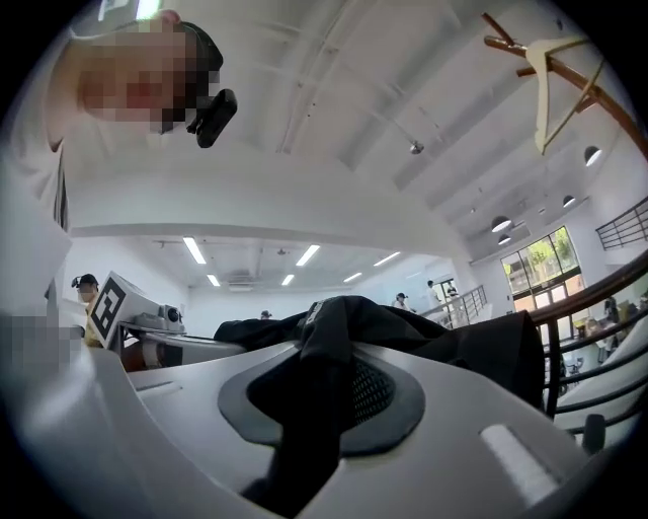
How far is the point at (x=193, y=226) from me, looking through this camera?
About 3.6 feet.
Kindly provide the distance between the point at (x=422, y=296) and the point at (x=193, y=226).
About 20.8 feet.
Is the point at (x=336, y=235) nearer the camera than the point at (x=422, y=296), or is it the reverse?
The point at (x=336, y=235).
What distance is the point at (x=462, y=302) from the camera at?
About 11.4 feet.
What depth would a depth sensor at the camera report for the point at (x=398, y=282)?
About 18.2 feet.
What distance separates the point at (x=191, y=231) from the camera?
About 3.8 feet.
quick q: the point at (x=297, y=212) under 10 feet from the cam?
Yes.
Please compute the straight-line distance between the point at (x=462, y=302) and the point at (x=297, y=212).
About 16.4 feet.
